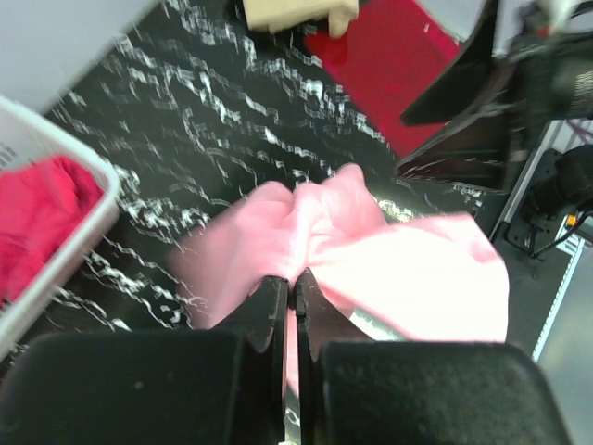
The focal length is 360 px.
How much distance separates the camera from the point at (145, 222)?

558mm

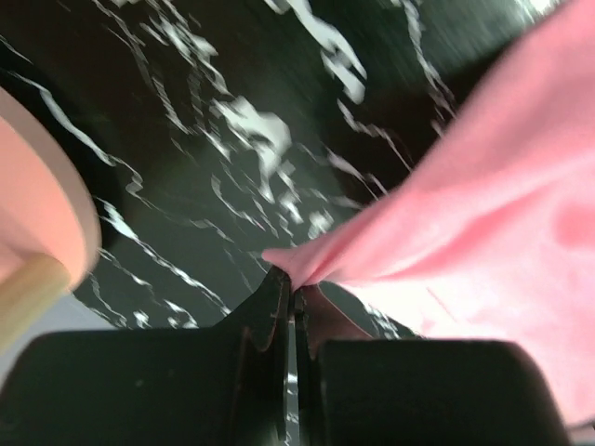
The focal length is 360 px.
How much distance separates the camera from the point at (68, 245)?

223mm

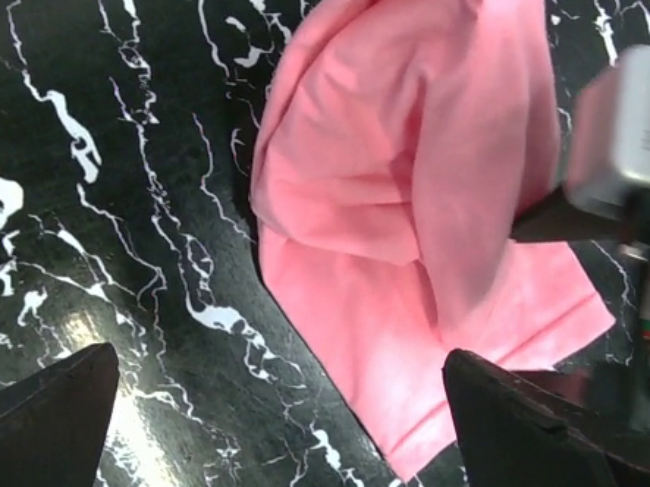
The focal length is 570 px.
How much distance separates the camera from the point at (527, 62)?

224mm

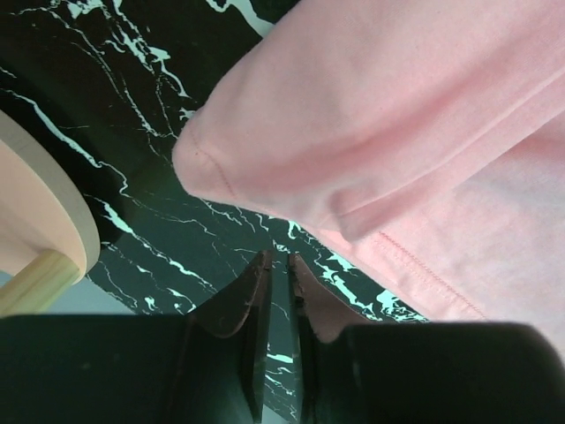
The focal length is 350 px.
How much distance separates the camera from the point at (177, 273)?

270mm

